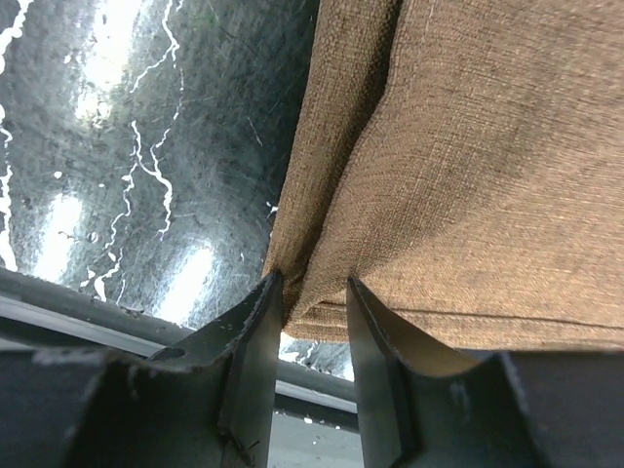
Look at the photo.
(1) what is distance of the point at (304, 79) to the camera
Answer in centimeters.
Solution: 11.4 cm
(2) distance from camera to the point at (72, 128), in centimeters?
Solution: 11.7 cm
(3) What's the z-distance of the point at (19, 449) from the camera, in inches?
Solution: 1.1 in
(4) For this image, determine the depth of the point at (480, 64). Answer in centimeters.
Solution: 10.4 cm
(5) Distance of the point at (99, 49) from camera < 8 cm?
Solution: No
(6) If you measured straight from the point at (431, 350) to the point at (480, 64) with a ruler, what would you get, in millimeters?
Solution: 79 mm
